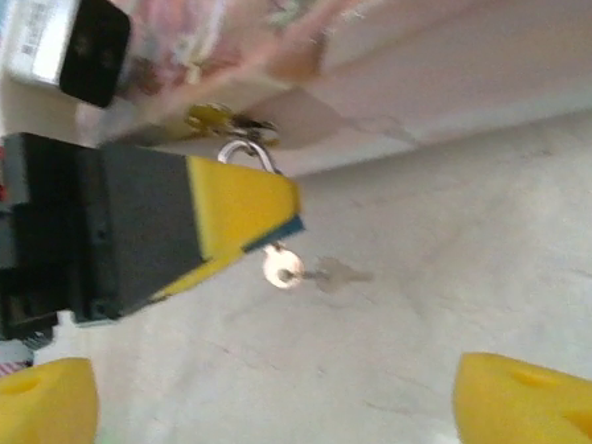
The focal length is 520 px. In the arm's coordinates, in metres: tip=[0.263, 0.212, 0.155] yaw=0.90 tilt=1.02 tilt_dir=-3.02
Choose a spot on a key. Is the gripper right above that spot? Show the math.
Key: pixel (280, 266)
Going straight down, the gripper lands at: (578, 328)
Offset right in the picture ≈ -0.072 m
Offset up in the picture ≈ 0.023 m
Picture right, in the arm's axes = (cos(yaw), sin(yaw)) = (cos(0.90), sin(0.90)) = (0.622, 0.783)
Picture up, in the arm's axes = (-sin(yaw), cos(yaw)) = (-0.783, 0.622)
Move = offset right * picture right + offset up * picture up = -0.072 * (0.622, 0.783) + 0.023 * (-0.783, 0.622) = (-0.063, -0.042) m
Goal = tip + move = (0.263, 0.212) + (-0.063, -0.042) = (0.200, 0.170) m
Distance to move = sqrt((-0.063)^2 + (-0.042)^2) = 0.076 m
Lined up (within 0.02 m)? 0.076 >= 0.02, so no
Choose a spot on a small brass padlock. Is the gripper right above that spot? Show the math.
Small brass padlock: pixel (208, 118)
Going straight down, the gripper lands at: (578, 328)
Offset right in the picture ≈ -0.077 m
Offset up in the picture ≈ 0.076 m
Picture right, in the arm's axes = (cos(yaw), sin(yaw)) = (cos(0.90), sin(0.90)) = (0.622, 0.783)
Picture up, in the arm's axes = (-sin(yaw), cos(yaw)) = (-0.783, 0.622)
Move = offset right * picture right + offset up * picture up = -0.077 * (0.622, 0.783) + 0.076 * (-0.783, 0.622) = (-0.107, -0.013) m
Goal = tip + move = (0.263, 0.212) + (-0.107, -0.013) = (0.156, 0.199) m
Distance to move = sqrt((-0.107)^2 + (-0.013)^2) = 0.108 m
Lined up (within 0.02 m)? 0.108 >= 0.02, so no
